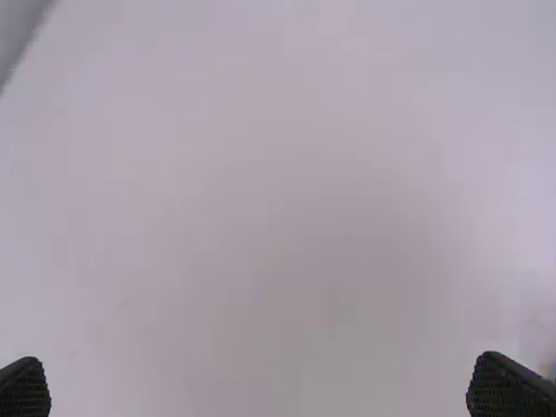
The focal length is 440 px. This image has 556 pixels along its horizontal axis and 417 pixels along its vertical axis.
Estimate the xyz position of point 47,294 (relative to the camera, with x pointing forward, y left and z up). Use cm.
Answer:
(30.8, 16.7, -6.2)

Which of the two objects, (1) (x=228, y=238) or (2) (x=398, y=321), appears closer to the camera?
(2) (x=398, y=321)

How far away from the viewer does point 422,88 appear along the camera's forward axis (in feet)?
0.758

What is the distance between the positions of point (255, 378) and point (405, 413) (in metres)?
0.086

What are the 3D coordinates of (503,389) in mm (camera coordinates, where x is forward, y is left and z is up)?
(84, -43, -34)

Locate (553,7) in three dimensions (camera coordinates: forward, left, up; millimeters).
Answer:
(213, -129, 94)

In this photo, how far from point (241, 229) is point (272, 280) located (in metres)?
0.035

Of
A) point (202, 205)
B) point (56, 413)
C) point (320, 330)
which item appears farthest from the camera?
point (56, 413)

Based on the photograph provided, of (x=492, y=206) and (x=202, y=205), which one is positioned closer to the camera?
(x=492, y=206)

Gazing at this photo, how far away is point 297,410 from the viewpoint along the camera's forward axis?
25.4 cm

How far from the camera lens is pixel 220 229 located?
266 millimetres

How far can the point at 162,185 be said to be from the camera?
0.278 metres

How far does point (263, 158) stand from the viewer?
257 mm

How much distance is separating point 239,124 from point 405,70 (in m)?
0.096

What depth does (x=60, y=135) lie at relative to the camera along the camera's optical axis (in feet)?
0.993

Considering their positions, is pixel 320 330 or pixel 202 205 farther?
pixel 202 205

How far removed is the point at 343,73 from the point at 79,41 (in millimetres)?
184

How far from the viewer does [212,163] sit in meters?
0.267

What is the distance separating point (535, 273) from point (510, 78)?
0.313 feet

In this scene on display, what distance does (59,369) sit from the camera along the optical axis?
30.6 centimetres

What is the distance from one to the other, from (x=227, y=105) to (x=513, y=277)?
0.180m

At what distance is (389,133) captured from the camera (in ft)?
0.775

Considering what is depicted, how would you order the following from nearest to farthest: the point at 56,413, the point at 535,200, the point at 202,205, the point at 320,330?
the point at 535,200 → the point at 320,330 → the point at 202,205 → the point at 56,413
